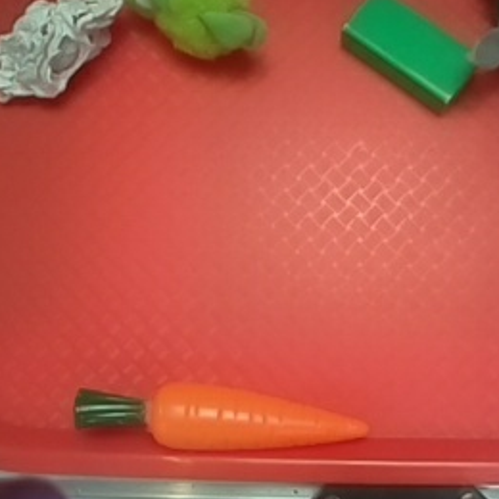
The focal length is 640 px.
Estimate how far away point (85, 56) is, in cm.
28.1
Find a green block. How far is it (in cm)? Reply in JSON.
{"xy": [407, 47], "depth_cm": 29.2}
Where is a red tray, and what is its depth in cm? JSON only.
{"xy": [329, 290], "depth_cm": 29.5}
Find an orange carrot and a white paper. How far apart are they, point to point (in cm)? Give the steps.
Orange carrot: at (221, 415), depth ~ 27.1 cm
White paper: at (47, 39), depth ~ 26.4 cm
Offset in the image plane ~ 17.8 cm
Depth offset = 27.1 - 26.4 = 0.7 cm
Straight-line distance = sqrt(offset in the image plane**2 + depth offset**2) = sqrt(17.8**2 + 0.7**2) = 17.8 cm
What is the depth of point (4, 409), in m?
0.28
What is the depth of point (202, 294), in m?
0.29
